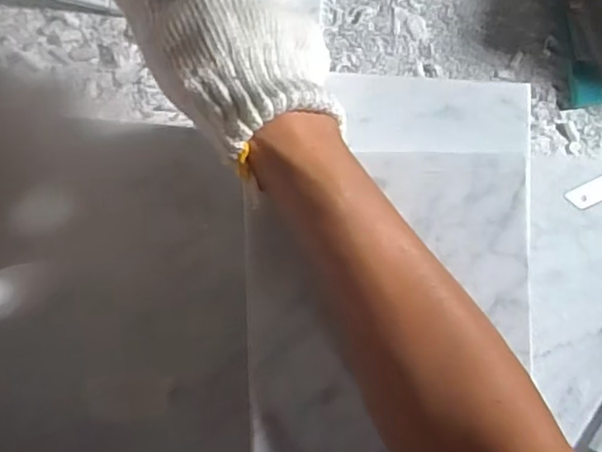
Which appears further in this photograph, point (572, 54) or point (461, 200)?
point (572, 54)

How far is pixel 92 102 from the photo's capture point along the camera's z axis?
0.45 m

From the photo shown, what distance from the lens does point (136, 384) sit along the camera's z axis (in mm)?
428

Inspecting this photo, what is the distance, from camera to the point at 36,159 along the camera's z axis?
1.446 feet

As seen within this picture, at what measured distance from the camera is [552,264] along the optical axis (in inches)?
18.67

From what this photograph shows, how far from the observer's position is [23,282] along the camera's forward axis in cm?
43.2

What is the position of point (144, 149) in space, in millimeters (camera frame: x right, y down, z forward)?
(-108, -53, 439)

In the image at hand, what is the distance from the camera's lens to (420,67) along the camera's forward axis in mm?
482

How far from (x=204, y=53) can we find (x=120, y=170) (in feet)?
0.60

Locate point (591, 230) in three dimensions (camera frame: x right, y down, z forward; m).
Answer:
(0.229, 0.004, 0.477)

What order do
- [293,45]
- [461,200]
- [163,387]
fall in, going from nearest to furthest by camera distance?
[293,45] < [461,200] < [163,387]

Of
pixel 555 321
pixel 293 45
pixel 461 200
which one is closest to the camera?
pixel 293 45

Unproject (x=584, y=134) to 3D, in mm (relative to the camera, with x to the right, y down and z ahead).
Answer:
(228, -73, 490)

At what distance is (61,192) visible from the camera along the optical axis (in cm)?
44.1

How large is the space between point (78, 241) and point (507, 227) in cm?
28.7

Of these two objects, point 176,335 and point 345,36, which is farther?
point 345,36

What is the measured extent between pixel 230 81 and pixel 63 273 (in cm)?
22.9

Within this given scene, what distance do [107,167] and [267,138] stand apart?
20.4 cm

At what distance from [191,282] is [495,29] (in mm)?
306

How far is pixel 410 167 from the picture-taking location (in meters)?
0.33

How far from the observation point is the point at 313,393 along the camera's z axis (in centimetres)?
31.1

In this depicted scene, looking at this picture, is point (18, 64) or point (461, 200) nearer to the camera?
point (461, 200)

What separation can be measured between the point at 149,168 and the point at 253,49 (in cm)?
18.1
